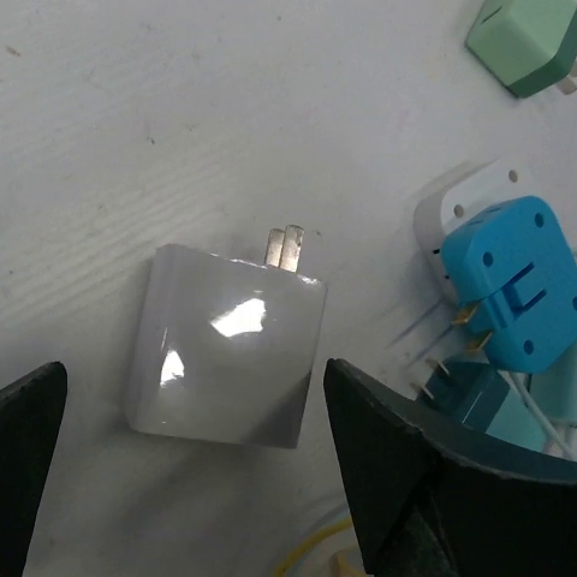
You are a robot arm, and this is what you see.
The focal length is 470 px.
Operator: Sideways adjustment for the blue plug seen at 516,283, in cm? Format: JSON Use signs: + is right.
Robot: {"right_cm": 12.5}
Operator: Must the end effector translate rightward to align with the white plug seen at 233,343? Format: JSON
Robot: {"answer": true}
Operator: Approach-axis distance from fingertips to the green plug seen at 528,41, please. [cm] Format: JSON
Robot: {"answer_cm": 14.9}
Operator: How much more forward travel do the fingers need to be level with the blue plug seen at 516,283, in cm? Format: JSON
Robot: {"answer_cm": 4.4}
Operator: How far ahead of the fingertips, along the approach axis, is the white adapter, in cm? Format: JSON
Robot: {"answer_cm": 7.9}
Operator: Tell me the sideways offset of the white adapter relative to the end effector. [cm] Format: JSON Count right as positive.
Robot: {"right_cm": 10.9}
